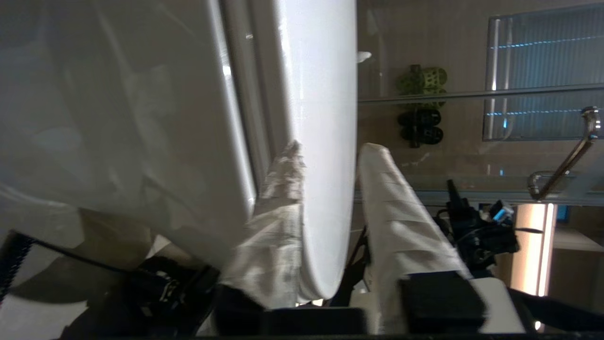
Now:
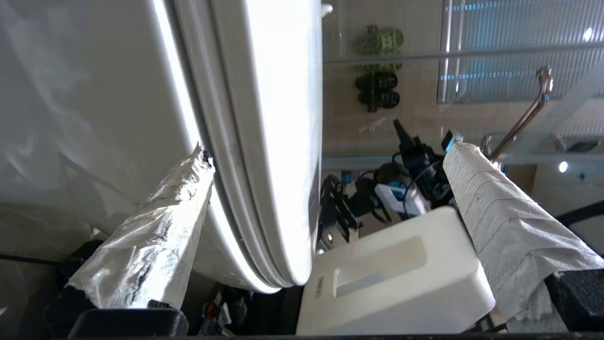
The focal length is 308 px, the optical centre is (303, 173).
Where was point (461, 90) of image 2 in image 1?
[510, 127]
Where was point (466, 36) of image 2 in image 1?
[514, 73]
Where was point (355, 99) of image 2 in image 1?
[397, 135]
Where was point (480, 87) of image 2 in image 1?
[530, 124]
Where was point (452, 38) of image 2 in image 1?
[499, 76]
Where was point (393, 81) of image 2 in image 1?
[436, 118]
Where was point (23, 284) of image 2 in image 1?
[101, 287]
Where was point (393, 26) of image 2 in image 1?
[436, 65]
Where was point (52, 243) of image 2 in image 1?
[124, 255]
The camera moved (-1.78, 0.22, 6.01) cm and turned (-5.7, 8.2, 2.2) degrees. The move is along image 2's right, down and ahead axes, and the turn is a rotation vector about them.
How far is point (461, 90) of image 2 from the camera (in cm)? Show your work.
Match in image 1: (510, 127)
Lens distortion: small
Without the rotation = (510, 127) rotated by (5.7, -8.2, -2.2) degrees = (452, 93)
Parallax in x = 452 - 461 = -9 px, too small to triangulate
Estimated depth ~ 164.5 cm
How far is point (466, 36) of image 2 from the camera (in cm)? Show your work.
Match in image 1: (514, 73)
Lens distortion: small
Without the rotation = (514, 73) rotated by (5.7, -8.2, -2.2) degrees = (457, 41)
Parallax in x = 457 - 466 = -9 px, too small to triangulate
Estimated depth ~ 156.5 cm
